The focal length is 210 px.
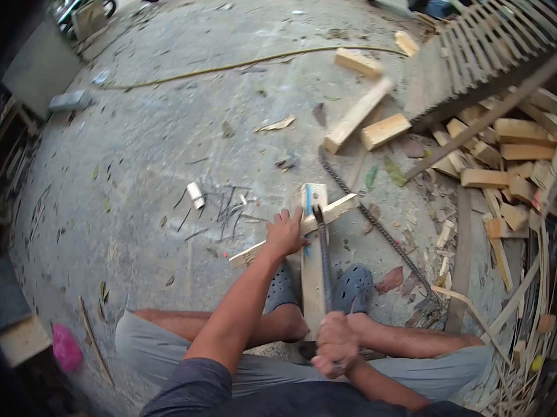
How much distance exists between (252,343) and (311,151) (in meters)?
0.65

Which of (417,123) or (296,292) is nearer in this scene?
(296,292)

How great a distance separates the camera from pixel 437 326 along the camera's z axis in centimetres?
60.8

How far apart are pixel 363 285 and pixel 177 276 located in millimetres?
608

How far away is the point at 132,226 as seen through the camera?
673 millimetres

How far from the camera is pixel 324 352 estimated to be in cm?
26.9

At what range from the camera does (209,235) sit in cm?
68.2

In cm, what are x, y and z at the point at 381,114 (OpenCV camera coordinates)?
(44.2, -41.8, 79.1)

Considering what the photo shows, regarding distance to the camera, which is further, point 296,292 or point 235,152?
point 235,152

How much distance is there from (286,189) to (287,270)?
26.6cm

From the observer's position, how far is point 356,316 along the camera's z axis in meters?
0.51

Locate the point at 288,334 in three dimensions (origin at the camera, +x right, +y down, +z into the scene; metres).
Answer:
(0.020, 0.338, 0.501)

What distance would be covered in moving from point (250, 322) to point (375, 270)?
503mm

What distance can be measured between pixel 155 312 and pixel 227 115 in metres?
0.72

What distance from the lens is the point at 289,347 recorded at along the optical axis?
61.5 cm

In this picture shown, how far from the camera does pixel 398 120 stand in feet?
2.38

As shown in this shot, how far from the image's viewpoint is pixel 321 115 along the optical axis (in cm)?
76.8

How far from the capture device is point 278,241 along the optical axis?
1.657 ft

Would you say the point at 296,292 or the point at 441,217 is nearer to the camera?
the point at 296,292

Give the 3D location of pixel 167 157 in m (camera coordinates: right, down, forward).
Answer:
(-0.432, -0.197, 0.735)

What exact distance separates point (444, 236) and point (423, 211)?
0.486ft
